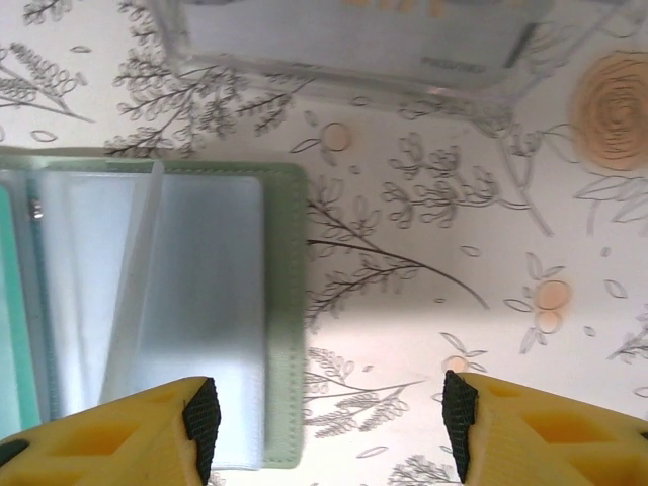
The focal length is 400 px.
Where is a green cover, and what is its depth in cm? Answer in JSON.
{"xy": [281, 179], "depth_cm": 12.4}
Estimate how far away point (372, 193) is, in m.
0.13
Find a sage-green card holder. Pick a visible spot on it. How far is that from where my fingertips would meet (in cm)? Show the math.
Where the fingertips would meet: pixel (332, 393), depth ≈ 9.3 cm
Sage-green card holder: pixel (210, 233), depth ≈ 12.3 cm
Forward = object depth - fingertip depth = 12.3 - 9.3 = 3.0 cm
Right of the fingertips ≈ -3.8 cm
Down from the fingertips ≈ -3.8 cm
Total distance = √(forward² + right² + down²) = √(3.0² + (-3.8)² + (-3.8)²) = 6.2 cm
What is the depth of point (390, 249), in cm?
13.1
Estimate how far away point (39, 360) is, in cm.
12.0
